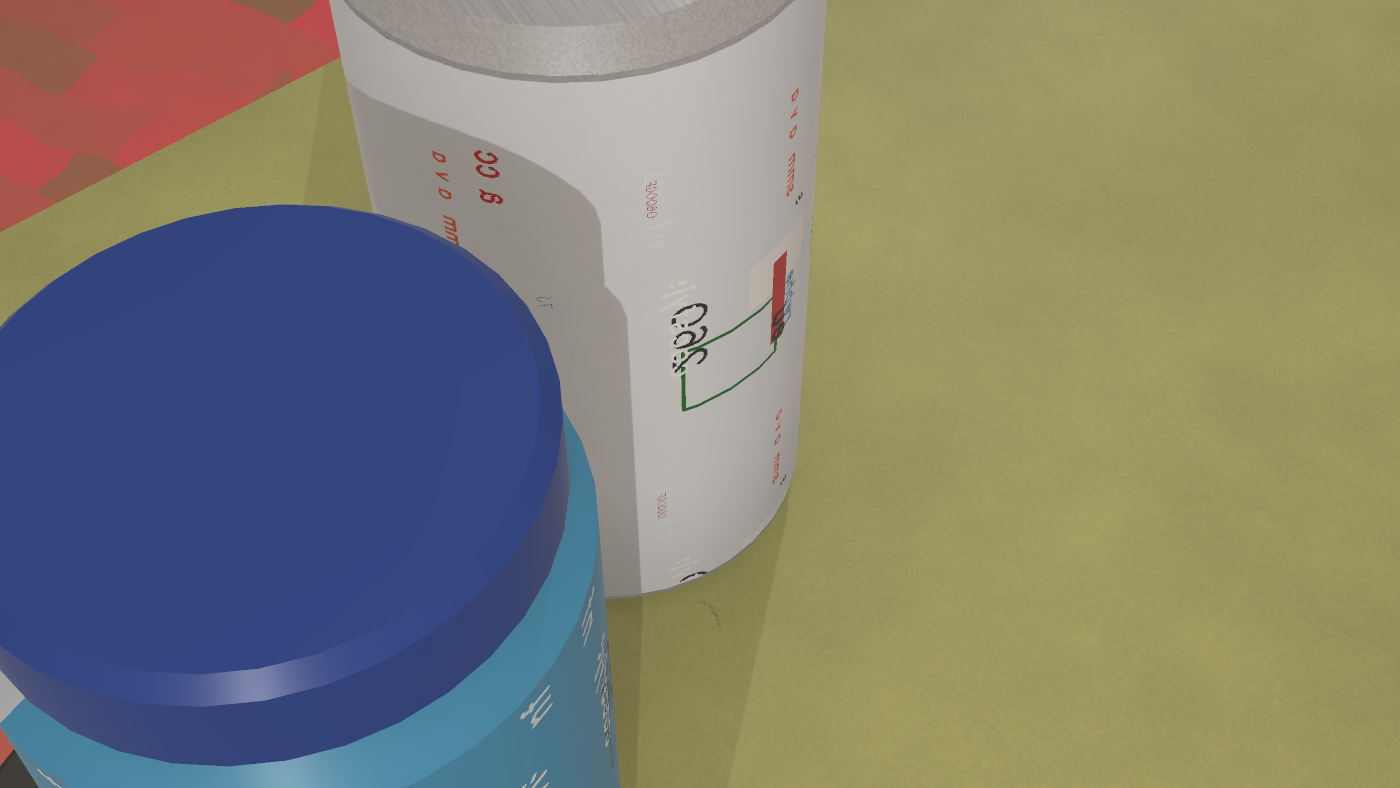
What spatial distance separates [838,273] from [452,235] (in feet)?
0.419

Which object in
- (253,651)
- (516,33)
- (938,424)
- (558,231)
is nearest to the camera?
(253,651)

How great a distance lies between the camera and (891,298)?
345mm

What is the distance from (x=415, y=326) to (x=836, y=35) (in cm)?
23.6

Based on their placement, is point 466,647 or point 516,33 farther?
point 516,33

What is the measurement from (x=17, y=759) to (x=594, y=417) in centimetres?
11.2

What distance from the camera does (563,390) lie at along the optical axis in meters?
0.255

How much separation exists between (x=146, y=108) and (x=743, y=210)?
1.570 m

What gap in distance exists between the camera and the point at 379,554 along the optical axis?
0.526 feet

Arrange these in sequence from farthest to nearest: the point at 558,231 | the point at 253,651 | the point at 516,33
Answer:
the point at 558,231, the point at 516,33, the point at 253,651

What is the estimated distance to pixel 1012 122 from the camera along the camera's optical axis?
14.81 inches

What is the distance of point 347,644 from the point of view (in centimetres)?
15.5

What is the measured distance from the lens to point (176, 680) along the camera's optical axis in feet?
0.501

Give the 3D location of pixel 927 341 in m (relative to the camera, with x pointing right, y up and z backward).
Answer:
(0.043, 0.010, -0.338)

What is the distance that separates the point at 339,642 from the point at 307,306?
40 mm

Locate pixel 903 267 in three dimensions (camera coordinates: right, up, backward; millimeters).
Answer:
(40, 25, -350)

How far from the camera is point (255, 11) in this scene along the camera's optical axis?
1784 mm

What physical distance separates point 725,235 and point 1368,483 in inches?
5.68

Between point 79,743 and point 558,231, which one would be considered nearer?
point 79,743

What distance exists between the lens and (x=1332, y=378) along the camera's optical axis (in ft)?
1.091

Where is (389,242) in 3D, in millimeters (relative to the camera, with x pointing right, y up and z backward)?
(-32, 16, -184)

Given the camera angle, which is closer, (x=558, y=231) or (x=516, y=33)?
(x=516, y=33)

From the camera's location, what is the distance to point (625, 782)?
281mm
